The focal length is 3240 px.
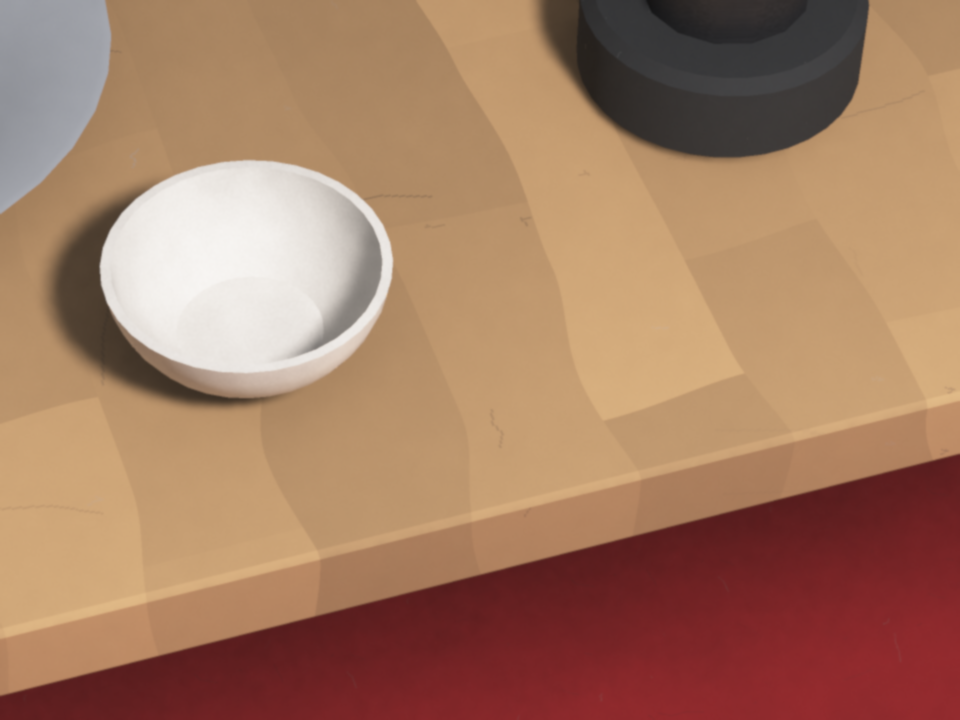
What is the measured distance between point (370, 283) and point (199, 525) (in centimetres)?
9.3

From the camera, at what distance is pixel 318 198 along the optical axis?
0.986 metres

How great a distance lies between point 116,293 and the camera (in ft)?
3.143

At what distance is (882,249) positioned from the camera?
1.014 meters

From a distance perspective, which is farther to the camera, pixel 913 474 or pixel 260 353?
pixel 913 474

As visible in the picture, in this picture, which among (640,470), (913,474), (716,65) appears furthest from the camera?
(913,474)

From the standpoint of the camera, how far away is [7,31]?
106.1 cm

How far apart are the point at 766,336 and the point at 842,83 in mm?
98

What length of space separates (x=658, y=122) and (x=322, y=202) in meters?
0.117

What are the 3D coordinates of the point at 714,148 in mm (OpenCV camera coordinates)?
(75, -67, 1032)

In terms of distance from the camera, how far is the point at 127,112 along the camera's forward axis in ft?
3.440

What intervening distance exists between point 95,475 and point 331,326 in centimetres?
8.7

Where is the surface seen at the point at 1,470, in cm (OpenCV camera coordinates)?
(-14.0, 3.2, 94.8)

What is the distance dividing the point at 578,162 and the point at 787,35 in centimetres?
7.8

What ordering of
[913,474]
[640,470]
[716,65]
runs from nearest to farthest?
[640,470]
[716,65]
[913,474]

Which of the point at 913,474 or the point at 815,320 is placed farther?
the point at 913,474

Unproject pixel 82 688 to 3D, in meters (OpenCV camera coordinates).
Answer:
(-0.208, 0.172, 1.692)

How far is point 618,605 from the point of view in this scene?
1.735 m

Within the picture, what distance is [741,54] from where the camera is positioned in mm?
1021

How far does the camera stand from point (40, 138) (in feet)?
3.346

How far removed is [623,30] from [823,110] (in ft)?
0.228

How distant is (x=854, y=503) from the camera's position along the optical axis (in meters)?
1.785

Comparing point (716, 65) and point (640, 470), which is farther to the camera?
point (716, 65)
